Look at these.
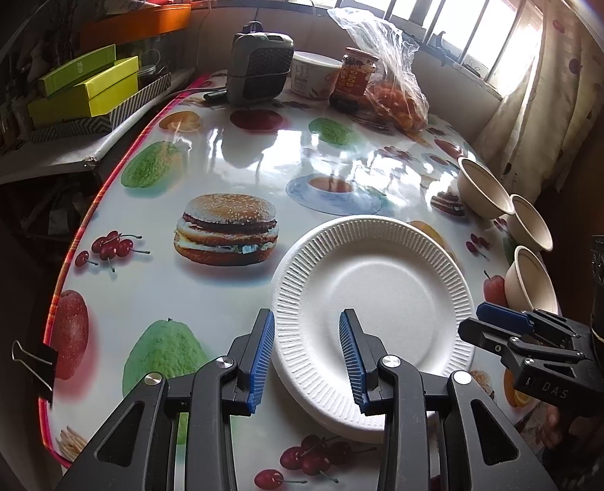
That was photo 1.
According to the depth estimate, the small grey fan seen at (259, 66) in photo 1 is 30 centimeters from the camera.
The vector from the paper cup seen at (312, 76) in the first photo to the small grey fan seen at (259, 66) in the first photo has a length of 14 centimeters.
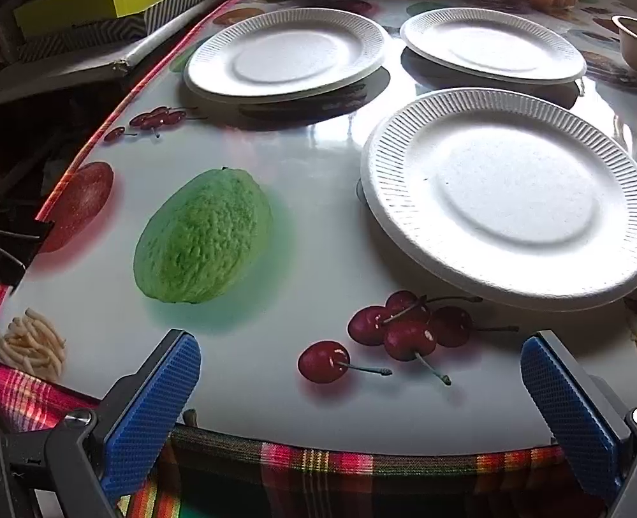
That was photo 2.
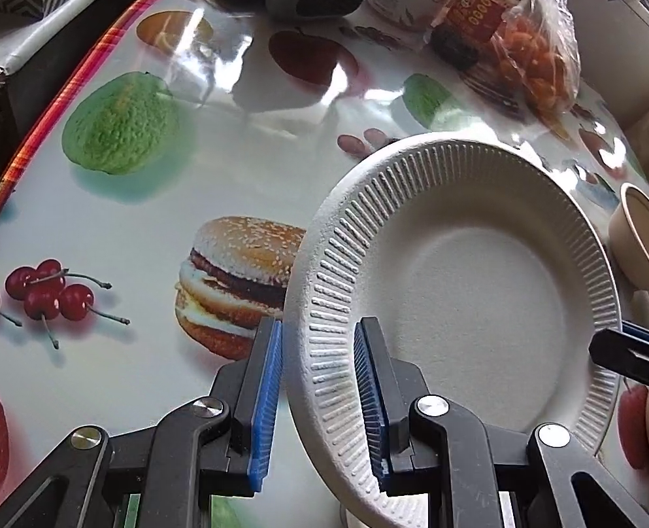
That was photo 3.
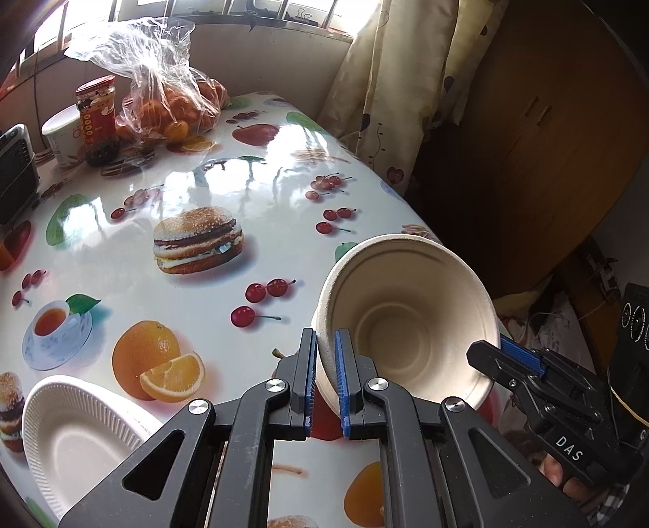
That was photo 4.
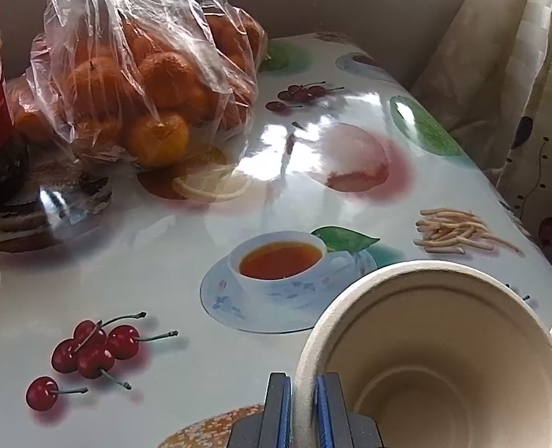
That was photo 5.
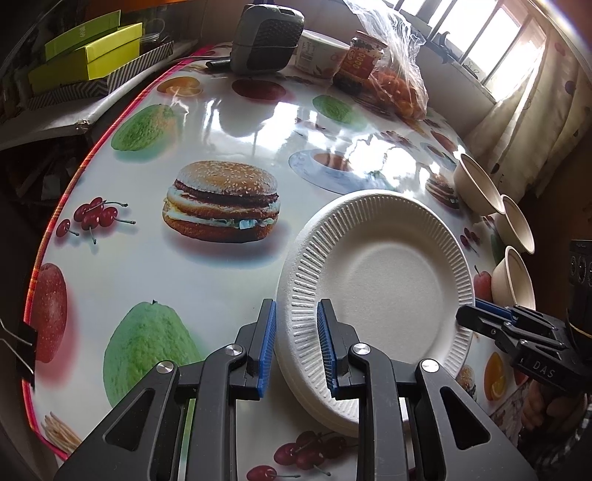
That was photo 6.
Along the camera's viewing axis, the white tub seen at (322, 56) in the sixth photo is 32 centimeters out.
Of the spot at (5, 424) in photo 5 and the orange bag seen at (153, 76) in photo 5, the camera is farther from the orange bag seen at (153, 76) in photo 5.
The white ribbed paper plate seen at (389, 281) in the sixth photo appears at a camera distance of 16 centimeters.
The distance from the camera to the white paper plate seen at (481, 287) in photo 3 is 16 centimeters.
